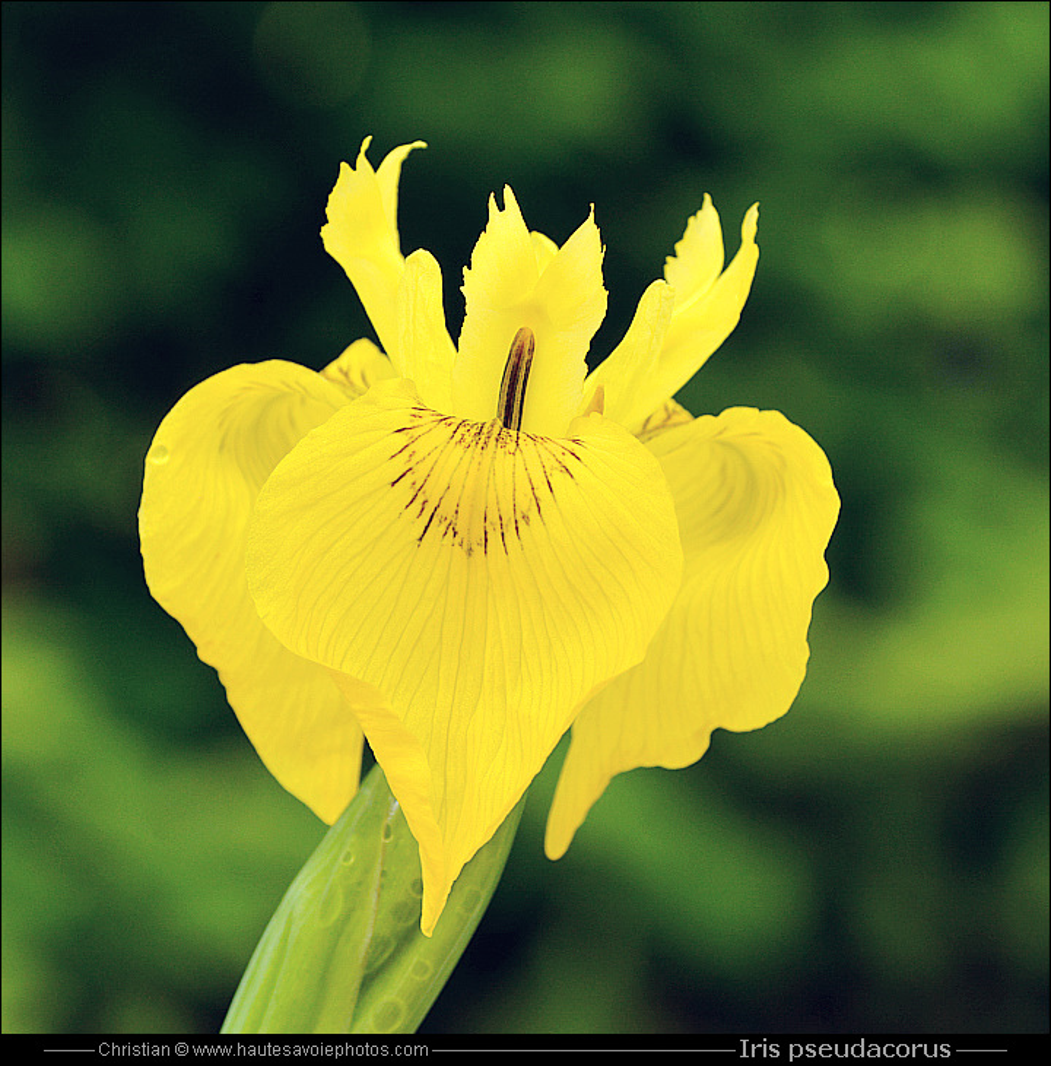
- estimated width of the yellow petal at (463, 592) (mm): 43
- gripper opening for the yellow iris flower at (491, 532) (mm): 81
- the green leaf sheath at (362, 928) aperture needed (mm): 22
